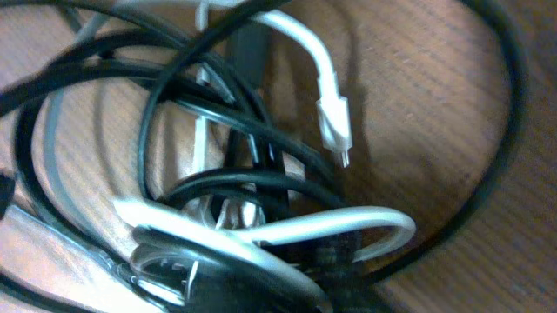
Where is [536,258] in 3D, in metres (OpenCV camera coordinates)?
(0.082, 0.032, 0.088)

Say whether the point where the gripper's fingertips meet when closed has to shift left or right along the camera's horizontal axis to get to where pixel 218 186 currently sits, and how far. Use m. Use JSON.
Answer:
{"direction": "left", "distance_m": 0.018}

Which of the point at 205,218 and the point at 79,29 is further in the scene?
the point at 79,29

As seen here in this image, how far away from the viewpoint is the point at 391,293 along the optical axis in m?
0.099

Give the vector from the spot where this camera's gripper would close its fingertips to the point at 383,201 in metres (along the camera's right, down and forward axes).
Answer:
(0.038, -0.019, 0.003)

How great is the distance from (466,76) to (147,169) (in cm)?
12.4

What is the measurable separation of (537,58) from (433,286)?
3.12 inches

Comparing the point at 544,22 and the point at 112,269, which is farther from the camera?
the point at 112,269

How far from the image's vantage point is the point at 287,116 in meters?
0.105

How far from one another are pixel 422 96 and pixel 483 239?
0.051 metres

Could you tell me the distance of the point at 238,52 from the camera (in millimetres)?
102

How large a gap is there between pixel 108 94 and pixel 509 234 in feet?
0.532

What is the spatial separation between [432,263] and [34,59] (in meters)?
0.193

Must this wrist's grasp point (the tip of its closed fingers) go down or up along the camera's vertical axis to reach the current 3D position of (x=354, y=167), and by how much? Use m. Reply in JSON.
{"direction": "up", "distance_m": 0.031}

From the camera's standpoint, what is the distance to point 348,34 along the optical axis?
0.324ft

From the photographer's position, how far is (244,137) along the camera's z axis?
10.4 cm

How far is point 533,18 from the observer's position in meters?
0.086

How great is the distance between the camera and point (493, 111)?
89 millimetres

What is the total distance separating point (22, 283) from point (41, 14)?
134mm

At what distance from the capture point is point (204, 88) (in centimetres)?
9.6

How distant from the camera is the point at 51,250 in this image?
0.449ft

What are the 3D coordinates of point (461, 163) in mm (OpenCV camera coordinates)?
(61, 3, 92)

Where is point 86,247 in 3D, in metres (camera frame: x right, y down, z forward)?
(-0.087, 0.042, 0.129)

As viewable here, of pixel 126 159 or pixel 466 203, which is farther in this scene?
pixel 126 159

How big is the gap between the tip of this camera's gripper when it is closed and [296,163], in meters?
0.034
